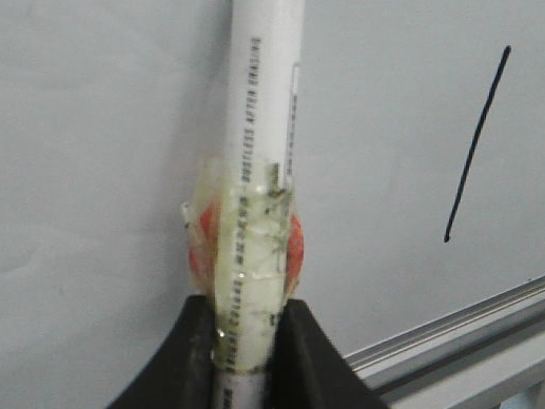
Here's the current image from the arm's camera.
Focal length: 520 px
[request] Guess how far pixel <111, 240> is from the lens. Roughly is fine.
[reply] 14 cm
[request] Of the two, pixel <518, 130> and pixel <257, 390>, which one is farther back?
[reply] pixel <518, 130>
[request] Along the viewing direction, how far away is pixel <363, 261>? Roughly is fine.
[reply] 19 cm
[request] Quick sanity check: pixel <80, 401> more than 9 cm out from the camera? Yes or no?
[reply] yes
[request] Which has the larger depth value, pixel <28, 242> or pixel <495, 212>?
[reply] pixel <495, 212>
